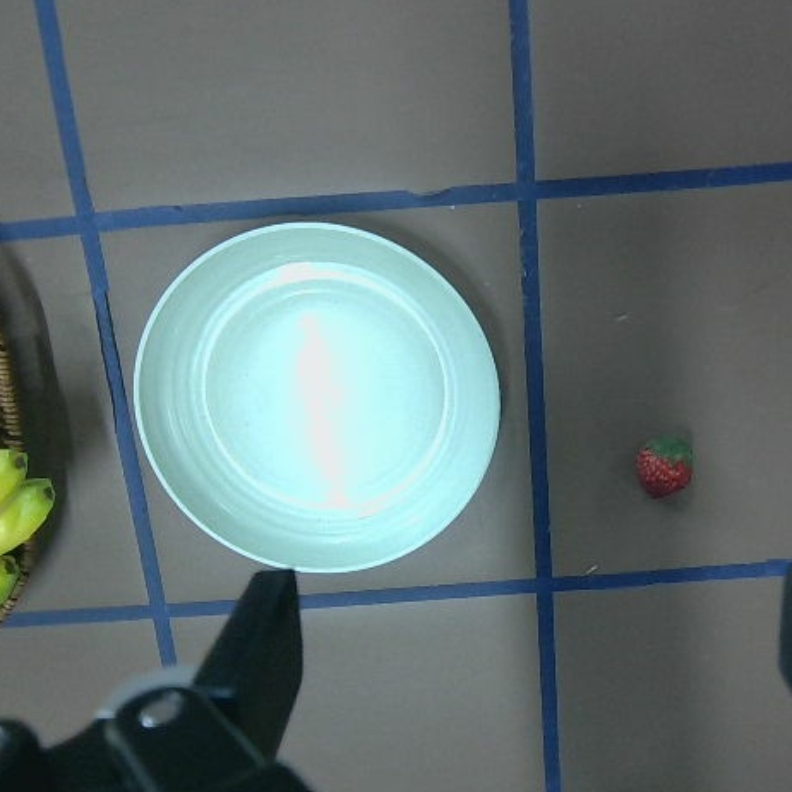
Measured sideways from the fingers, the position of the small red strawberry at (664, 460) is 84mm right.
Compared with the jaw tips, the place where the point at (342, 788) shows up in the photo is lower.
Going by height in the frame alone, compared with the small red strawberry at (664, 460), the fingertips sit lower.
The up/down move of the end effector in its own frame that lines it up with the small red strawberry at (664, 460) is 60mm down.
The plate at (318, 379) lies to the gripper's left.
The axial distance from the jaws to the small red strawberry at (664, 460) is 286mm.
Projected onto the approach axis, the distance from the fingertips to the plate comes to 292mm.
